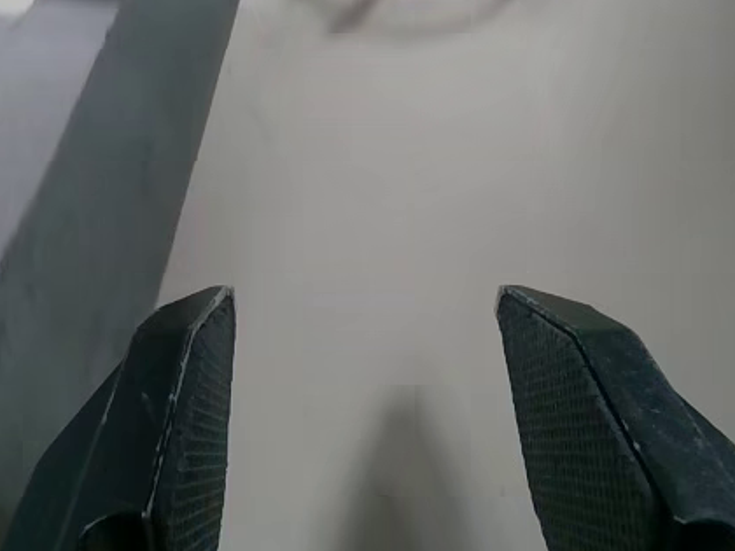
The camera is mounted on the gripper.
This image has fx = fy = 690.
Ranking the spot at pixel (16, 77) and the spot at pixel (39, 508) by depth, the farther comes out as the spot at pixel (16, 77).
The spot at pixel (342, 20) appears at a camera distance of 18 cm.
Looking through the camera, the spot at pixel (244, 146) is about 16 cm away.
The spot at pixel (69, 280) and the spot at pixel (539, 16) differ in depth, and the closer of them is the spot at pixel (69, 280).
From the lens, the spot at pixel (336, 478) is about 11 cm away.
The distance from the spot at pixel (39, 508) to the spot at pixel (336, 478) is 6 cm.
